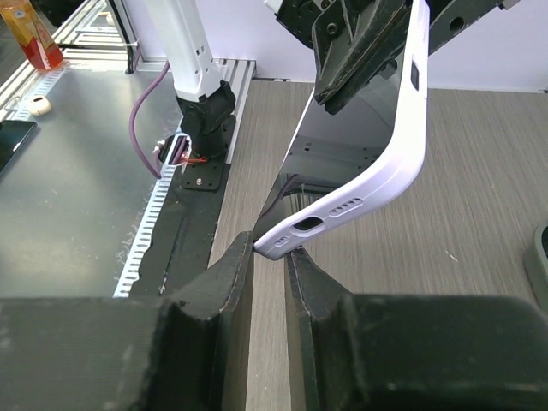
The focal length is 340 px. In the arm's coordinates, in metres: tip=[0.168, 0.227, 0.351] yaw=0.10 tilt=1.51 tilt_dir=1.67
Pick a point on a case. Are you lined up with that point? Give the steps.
Case: pixel (402, 145)
Where the gripper would land if it went straight down: (269, 245)
Error right in the picture ≈ 0.035 m
Error up in the picture ≈ -0.010 m (measured parallel to the ground, though from here the point appears above the landing spot)
Picture right, in the arm's axes = (cos(yaw), sin(yaw)) = (cos(0.10), sin(0.10)) = (0.995, 0.100)
Picture up, in the arm's axes = (-sin(yaw), cos(yaw)) = (-0.100, 0.995)
Move = error right × picture right + error up × picture up = 0.035 × (0.995, 0.100) + (-0.010) × (-0.100, 0.995) = (0.036, -0.006) m
New position = tip + move = (0.168, 0.227) + (0.036, -0.006) = (0.204, 0.221) m
Length of the move = √(0.036² + (-0.006)²) = 0.036 m
Lined up (within 0.02 m)? 0.036 ≥ 0.02, so no
